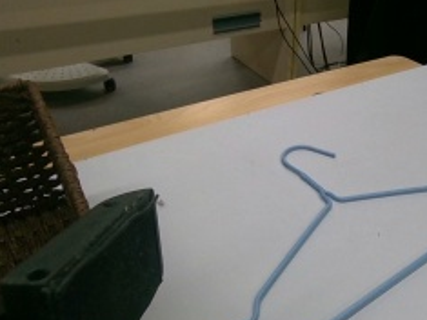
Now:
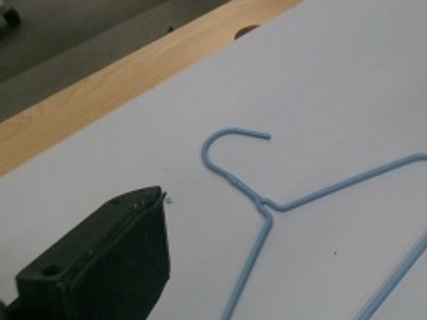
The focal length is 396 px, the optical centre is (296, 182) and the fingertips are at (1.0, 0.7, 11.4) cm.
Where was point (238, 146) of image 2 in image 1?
[310, 157]
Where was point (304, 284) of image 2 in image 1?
[352, 249]
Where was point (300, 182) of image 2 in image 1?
[356, 186]
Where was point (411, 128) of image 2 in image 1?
out of view
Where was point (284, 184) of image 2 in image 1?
[344, 185]
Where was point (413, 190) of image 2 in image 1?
out of view
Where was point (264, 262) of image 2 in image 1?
[322, 230]
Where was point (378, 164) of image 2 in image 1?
[418, 186]
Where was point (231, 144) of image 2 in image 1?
[304, 155]
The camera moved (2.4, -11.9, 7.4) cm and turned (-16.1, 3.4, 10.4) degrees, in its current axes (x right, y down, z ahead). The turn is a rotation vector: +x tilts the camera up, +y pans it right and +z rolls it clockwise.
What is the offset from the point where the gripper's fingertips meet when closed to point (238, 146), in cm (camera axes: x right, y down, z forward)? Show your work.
Same point in image 1: (310, 157)
Lens distortion: small
Corrected for the turn = (310, 157) rotated by (16.1, -3.4, -10.4) degrees = (271, 41)
Parallax in y = 41 - 146 = -105 px
Pixels from centre = 41 - 182 = -141 px
Depth = (focal length * move down - pixels from centre * move ahead) / parallax = (396 * (-11.9) - (-141) * 7.4) / (-105) = (-4712.4 - (-1043.4)) / (-105) = -3669 / (-105) = 34.9 cm
Right of the camera = (x - centre x) * depth / focal length = (238 - 296) * 34.9 / 396 = -5.1 cm
Down from the camera = (y - centre y) * depth / focal length = (146 - 182) * 34.9 / 396 = -3.2 cm
Offset = (right, down, depth) - fingertips = (-5.1, -3.2, 34.9) - (1.0, 0.7, 11.4) = (-6.1, -3.9, 23.5) cm
Between the fingers? no
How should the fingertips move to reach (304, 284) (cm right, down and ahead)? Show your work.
Same point in image 1: (352, 249)
Lens distortion: small
Corrected for the turn = (352, 249) rotated by (16.1, -3.4, -10.4) degrees = (329, 128)
Parallax in y = 128 - 284 = -156 px
Pixels from centre = 128 - 182 = -54 px
Depth = (focal length * move down - pixels from centre * move ahead) / parallax = (396 * (-11.9) - (-54) * 7.4) / (-156) = (-4712.4 - (-399.6)) / (-156) = -4312.8 / (-156) = 27.6 cm
Right of the camera = (x - centre x) * depth / focal length = (304 - 296) * 27.6 / 396 = 0.6 cm
Down from the camera = (y - centre y) * depth / focal length = (284 - 182) * 27.6 / 396 = 7.1 cm
Offset = (right, down, depth) - fingertips = (0.6, 7.1, 27.6) - (1.0, 0.7, 11.4) = (-0.4, 6.4, 16.2) cm
Between the fingers? no
